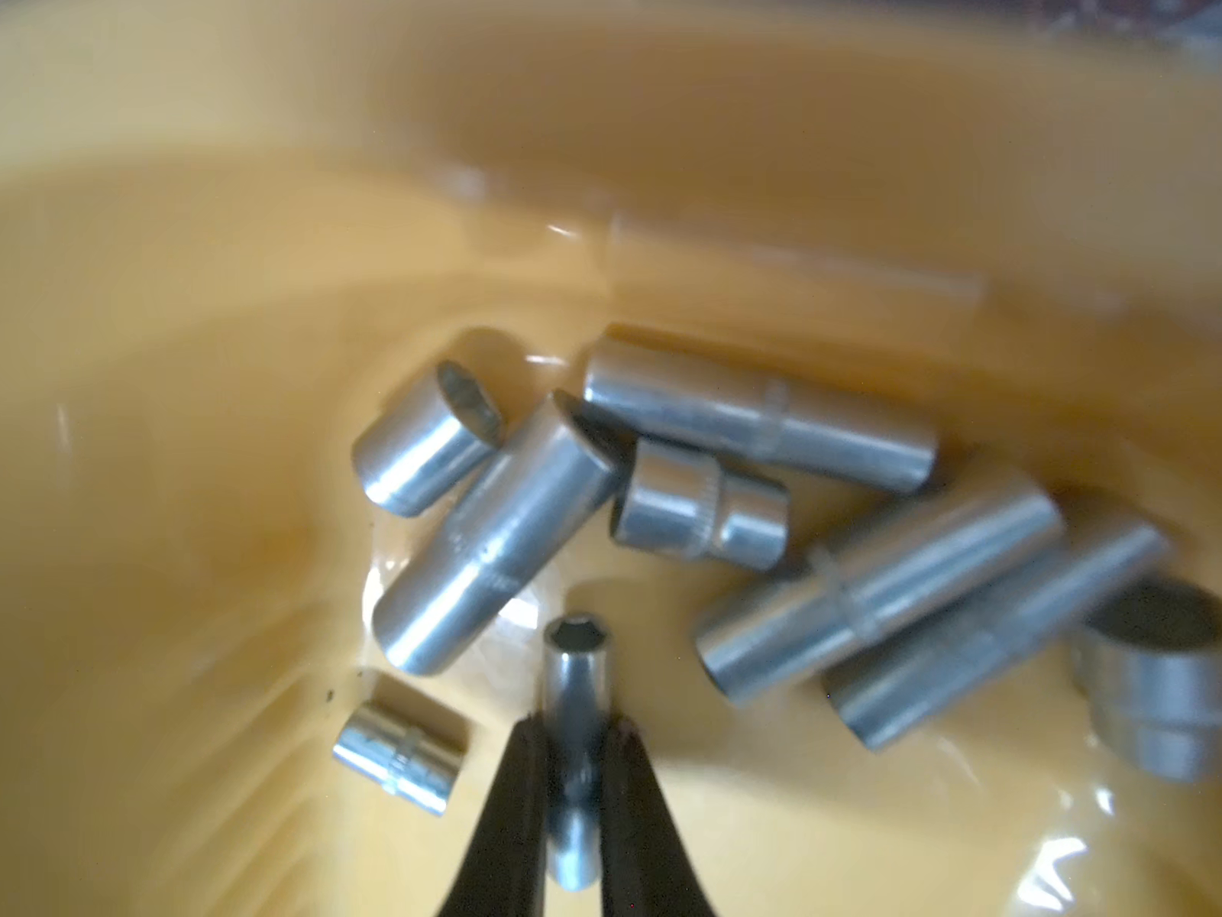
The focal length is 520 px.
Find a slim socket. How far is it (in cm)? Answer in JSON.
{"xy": [701, 403], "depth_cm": 7.2}
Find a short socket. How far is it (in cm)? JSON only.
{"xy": [431, 441], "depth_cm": 7.6}
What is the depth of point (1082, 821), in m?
0.084
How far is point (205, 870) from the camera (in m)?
0.083
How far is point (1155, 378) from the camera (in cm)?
7.0
